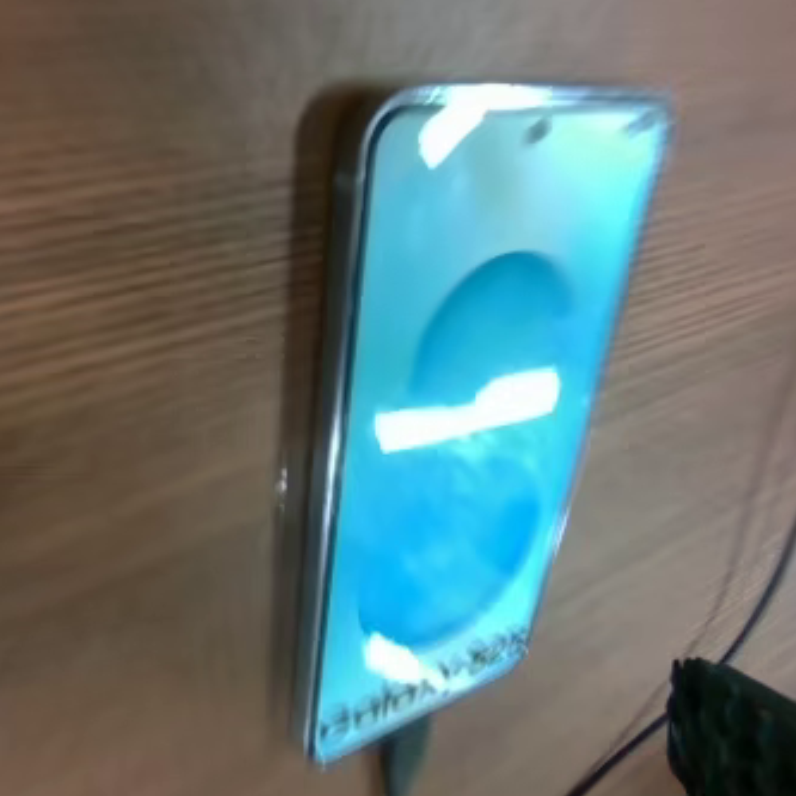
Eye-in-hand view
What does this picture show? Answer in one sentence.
It shows a slightly blurry view of a smartphone with a lit blue screen on a wood-grain surface.
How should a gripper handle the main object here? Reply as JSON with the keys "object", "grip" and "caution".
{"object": "smartphone", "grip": "hold gently by the two long side edges", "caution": "avoid pressing on the glass screen, and check whether anything is attached at the bottom edge before lifting"}
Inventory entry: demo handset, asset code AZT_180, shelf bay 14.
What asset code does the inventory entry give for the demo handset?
The asset code is AZT_180.
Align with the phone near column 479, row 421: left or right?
right
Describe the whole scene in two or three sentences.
A smartphone with a bright blue screen rests on a brown wood-grain surface, with white light reflections across its display. Something dark sticks out from under its bottom edge. A thin dark cable and a black textured object appear at the lower right.
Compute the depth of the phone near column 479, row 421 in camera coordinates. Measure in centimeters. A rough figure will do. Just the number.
15
